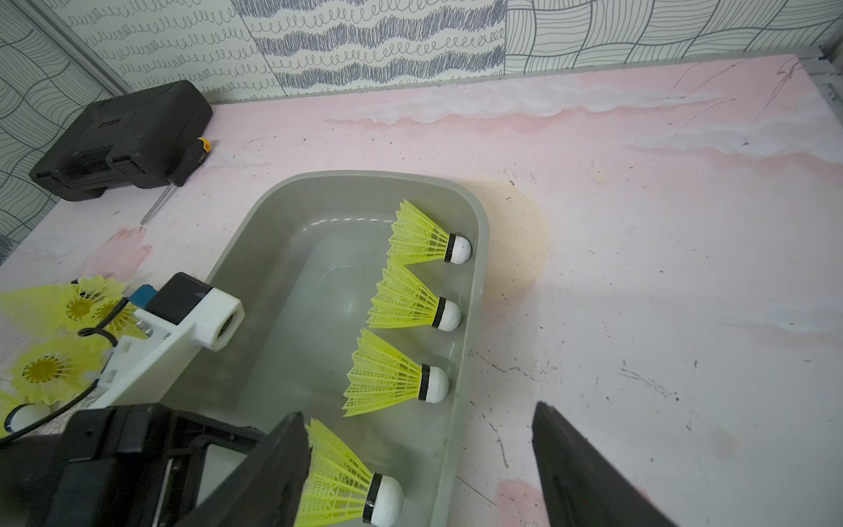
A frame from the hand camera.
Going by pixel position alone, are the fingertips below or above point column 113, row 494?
The fingertips appear above point column 113, row 494 in the 2D image.
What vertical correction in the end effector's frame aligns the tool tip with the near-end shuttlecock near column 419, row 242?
The gripper should go 1.0 inches down.
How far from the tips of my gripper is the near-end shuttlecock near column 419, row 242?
7.7 inches from the fingertips.
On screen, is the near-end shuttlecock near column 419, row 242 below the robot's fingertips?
No.
